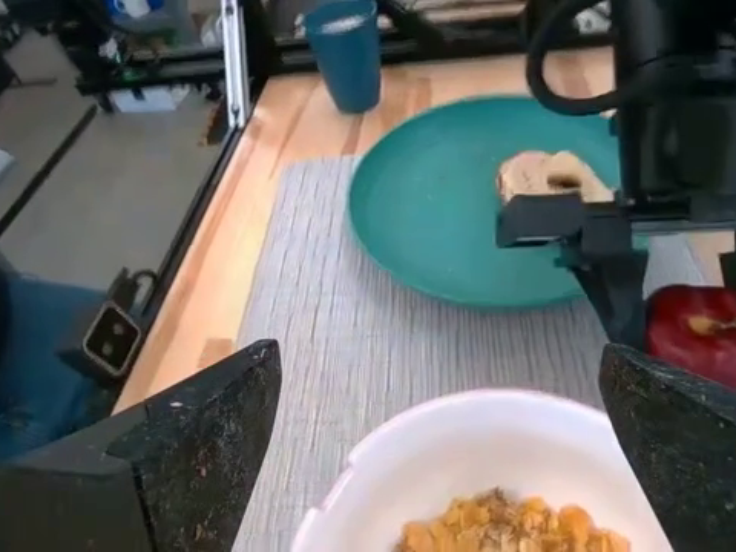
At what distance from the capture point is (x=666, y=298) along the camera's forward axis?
0.251 metres

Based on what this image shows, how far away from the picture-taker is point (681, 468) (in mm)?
78

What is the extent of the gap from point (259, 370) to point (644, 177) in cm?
20.1

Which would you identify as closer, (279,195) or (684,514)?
(684,514)

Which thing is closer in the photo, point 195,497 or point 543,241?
point 195,497

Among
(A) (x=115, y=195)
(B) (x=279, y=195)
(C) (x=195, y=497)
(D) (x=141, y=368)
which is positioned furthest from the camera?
(A) (x=115, y=195)

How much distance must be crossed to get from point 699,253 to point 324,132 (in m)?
0.405

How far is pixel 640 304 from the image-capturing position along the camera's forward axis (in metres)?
0.239

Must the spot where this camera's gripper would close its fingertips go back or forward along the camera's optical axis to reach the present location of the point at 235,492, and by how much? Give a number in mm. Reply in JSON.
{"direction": "back", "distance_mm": 22}

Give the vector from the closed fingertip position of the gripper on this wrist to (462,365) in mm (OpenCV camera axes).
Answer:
(50, 44, 242)

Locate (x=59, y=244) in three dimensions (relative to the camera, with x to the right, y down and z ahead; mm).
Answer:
(-1185, -121, 1982)

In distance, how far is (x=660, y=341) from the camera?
24.2 cm

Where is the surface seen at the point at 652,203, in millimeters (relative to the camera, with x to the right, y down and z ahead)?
(132, -34, 222)

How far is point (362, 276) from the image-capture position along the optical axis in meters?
0.424

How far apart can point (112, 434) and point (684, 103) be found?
231 millimetres

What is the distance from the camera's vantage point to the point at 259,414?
3.76 inches

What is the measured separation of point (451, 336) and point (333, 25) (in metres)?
0.364

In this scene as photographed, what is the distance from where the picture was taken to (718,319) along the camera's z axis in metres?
0.233

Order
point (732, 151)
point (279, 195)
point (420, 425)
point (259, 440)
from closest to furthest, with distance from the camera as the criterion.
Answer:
point (259, 440)
point (732, 151)
point (420, 425)
point (279, 195)

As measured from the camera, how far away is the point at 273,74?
2.311 ft

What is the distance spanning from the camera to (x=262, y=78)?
699mm

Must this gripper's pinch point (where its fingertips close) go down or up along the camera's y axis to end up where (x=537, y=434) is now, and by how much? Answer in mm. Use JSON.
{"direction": "down", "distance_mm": 60}

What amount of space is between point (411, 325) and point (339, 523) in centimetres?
17.9

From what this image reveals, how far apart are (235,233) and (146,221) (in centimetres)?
164.4

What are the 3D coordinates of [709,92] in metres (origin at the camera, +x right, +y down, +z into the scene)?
(0.145, -0.078, 0.201)

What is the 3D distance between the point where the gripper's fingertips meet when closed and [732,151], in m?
0.151
